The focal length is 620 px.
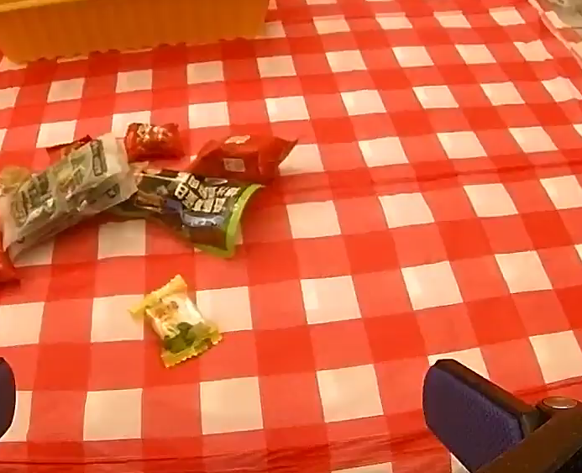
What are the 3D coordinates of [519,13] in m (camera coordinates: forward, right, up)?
(0.536, 0.218, 0.204)

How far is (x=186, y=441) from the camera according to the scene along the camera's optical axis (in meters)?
0.27

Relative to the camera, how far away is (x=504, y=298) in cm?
32.7

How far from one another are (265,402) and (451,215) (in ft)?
0.53

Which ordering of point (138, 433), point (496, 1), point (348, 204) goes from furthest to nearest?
point (496, 1) → point (348, 204) → point (138, 433)

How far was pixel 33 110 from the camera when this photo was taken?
17.61 inches

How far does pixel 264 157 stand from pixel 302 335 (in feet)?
0.35

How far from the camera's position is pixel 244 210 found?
0.37 meters

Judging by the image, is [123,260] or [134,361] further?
[123,260]

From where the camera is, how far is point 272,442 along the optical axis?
27.3 centimetres

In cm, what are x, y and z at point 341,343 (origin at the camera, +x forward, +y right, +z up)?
(31.1, 2.6, -5.3)

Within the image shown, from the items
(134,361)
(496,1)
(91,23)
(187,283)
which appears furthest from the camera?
(496,1)

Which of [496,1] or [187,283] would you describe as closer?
[187,283]

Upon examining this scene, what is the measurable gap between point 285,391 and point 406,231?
0.404 ft

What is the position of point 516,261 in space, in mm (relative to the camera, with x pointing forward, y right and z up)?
(344, 129, -15)

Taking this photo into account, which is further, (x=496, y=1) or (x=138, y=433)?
(x=496, y=1)

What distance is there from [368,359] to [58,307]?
6.54 inches

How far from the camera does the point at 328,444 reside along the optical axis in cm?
27.3

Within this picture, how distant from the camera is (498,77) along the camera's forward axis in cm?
47.3

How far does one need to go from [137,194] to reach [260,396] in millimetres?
139

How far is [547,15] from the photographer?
53.8 cm

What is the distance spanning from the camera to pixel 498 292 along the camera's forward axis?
1.081 ft

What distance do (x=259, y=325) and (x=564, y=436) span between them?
242mm
